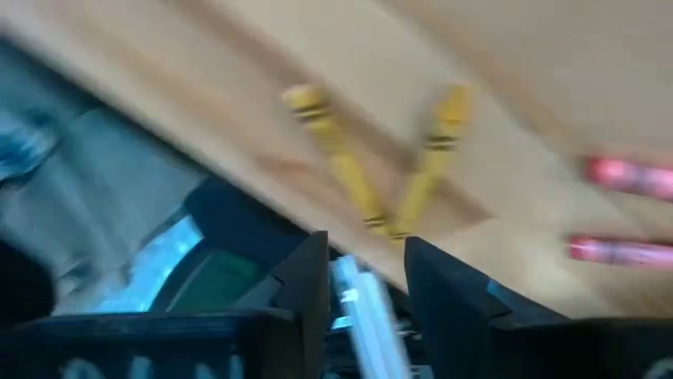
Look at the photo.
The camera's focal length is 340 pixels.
Right or left? Which way must the red crayon at (620, 175) be moved for it to appear horizontally centred in the photo?
Options: right | left
=> left
To get to the red-pink crayon at (615, 252), does the red crayon at (620, 175) need to travel up or down in the frame?
Options: up | down
=> down
Going sideways, which direction moves the gripper toward the red-pink crayon at (615, 252): right or left?
Options: right | left
=> right
